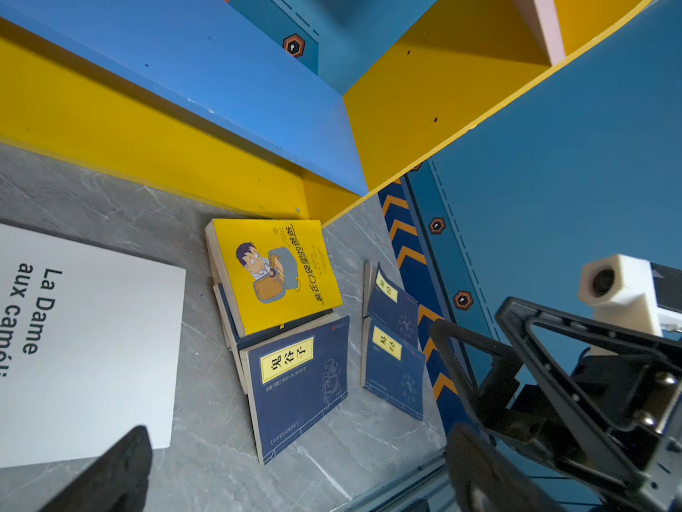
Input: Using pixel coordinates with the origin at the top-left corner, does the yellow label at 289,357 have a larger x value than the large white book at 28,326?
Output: yes
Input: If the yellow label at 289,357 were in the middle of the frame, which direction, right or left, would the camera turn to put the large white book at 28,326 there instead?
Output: left
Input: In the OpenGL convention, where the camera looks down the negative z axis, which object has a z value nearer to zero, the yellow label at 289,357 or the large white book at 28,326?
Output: the large white book
